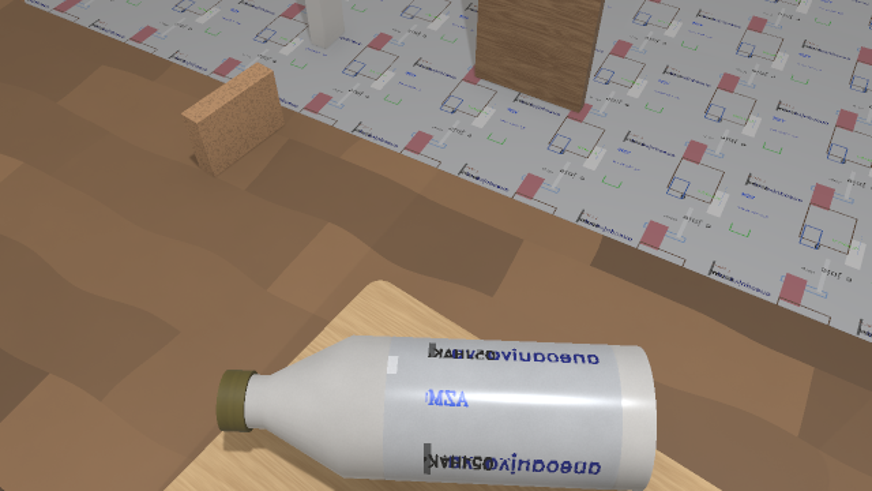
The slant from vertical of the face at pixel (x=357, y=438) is 38 degrees.
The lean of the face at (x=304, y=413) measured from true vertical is 45 degrees.
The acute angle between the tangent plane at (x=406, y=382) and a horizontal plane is 8 degrees.
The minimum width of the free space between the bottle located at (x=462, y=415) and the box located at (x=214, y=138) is 7.1 in.
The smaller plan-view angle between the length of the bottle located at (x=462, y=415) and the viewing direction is 87 degrees.
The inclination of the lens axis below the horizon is 51 degrees.
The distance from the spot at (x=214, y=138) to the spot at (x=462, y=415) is 10.7 in.
